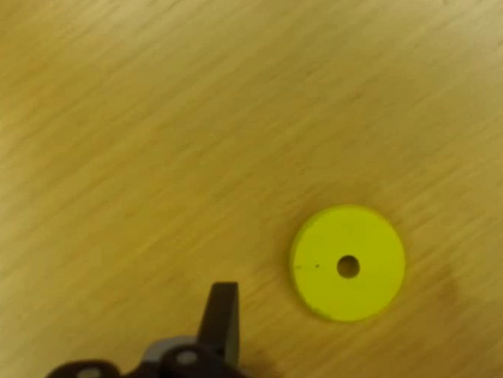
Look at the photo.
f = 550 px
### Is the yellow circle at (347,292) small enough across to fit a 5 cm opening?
Yes.

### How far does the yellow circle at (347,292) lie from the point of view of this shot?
Approx. 17.4 cm.

